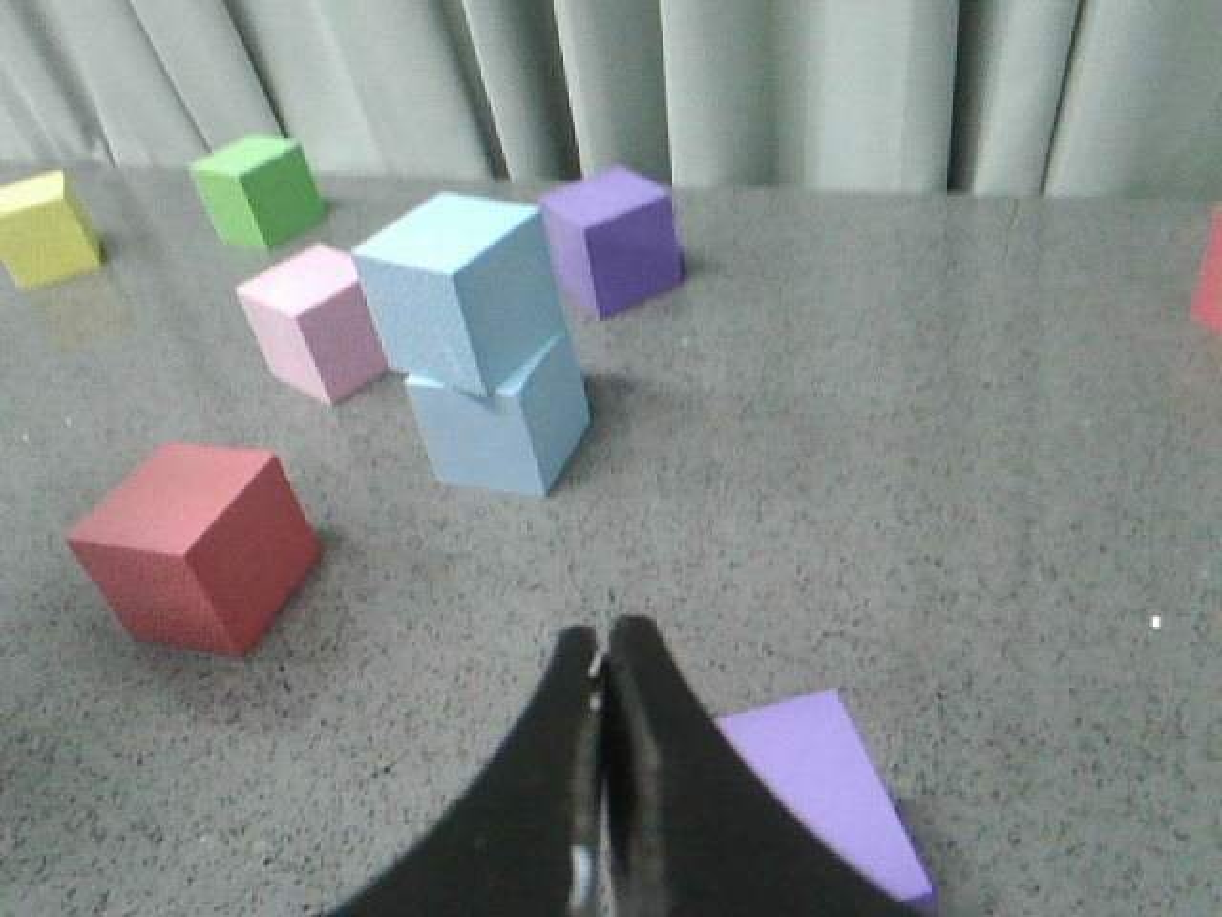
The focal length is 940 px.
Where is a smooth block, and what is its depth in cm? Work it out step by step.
Location: (197, 549)
Endpoints: (123, 624), (283, 474)
Apparent size = sqrt((283 - 123)^2 + (624 - 474)^2) = 219 px
Physical size ≈ 9.2 cm
Depth = focal length * physical size / apparent size = 940 * 9.2 / 219 = 39.5 cm
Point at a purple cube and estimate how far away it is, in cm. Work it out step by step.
Location: (613, 237)
Endpoints: (592, 178), (639, 301)
Apparent size = sqrt((639 - 592)^2 + (301 - 178)^2) = 132 px
Physical size ≈ 7.9 cm
Depth = focal length * physical size / apparent size = 940 * 7.9 / 132 = 56.3 cm
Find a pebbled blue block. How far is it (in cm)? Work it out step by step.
Location: (510, 438)
Endpoints: (427, 449), (587, 404)
Apparent size = sqrt((587 - 427)^2 + (449 - 404)^2) = 166 px
Physical size ≈ 8.1 cm
Depth = focal length * physical size / apparent size = 940 * 8.1 / 166 = 45.9 cm
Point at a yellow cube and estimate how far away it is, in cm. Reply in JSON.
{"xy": [48, 237], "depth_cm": 71.9}
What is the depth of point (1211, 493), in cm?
38.3
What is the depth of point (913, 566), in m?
0.375
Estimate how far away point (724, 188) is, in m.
0.680
